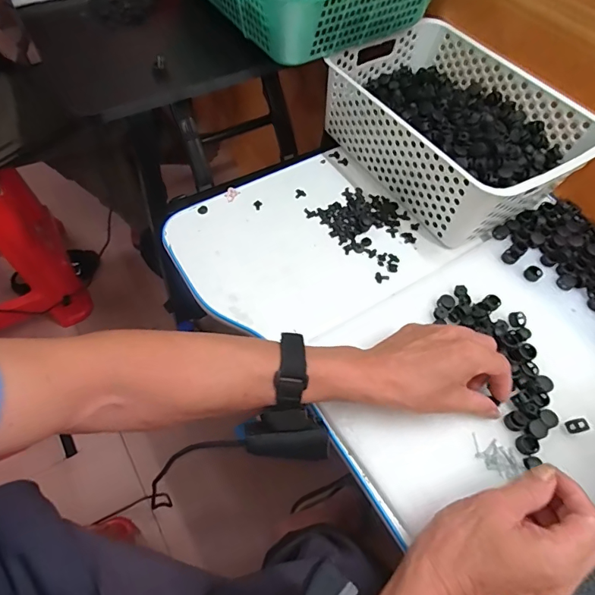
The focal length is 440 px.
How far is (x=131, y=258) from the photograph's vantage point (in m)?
1.29

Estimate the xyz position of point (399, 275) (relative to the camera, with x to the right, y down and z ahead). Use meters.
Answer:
(0.117, -0.028, 0.532)

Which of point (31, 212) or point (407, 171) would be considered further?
point (31, 212)

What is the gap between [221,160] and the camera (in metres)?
1.49

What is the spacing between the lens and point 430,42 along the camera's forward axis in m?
0.65

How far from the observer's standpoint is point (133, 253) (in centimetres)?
128.3

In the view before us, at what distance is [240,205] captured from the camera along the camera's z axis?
0.56m

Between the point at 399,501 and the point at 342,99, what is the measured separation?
1.584 feet

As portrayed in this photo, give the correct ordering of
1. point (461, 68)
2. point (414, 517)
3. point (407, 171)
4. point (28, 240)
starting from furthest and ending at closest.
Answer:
point (28, 240) → point (461, 68) → point (407, 171) → point (414, 517)

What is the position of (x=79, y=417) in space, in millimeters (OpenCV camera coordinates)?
(-162, 89, 308)

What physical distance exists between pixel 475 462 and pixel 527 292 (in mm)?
210

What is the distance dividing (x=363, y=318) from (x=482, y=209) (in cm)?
17.6

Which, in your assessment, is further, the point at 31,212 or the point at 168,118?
the point at 31,212

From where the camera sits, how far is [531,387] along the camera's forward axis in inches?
18.02

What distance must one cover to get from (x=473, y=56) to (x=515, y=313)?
371mm

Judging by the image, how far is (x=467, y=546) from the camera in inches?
12.99

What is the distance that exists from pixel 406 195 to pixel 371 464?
13.00 inches

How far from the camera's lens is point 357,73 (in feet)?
2.04

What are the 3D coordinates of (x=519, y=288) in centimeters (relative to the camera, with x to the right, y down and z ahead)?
(24.6, -1.1, 52.4)

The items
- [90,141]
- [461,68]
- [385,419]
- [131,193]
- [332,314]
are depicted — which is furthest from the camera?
[131,193]

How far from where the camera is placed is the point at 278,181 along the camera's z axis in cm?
59.0

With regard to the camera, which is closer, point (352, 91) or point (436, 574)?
point (436, 574)

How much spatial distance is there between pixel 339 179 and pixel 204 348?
13.78 inches
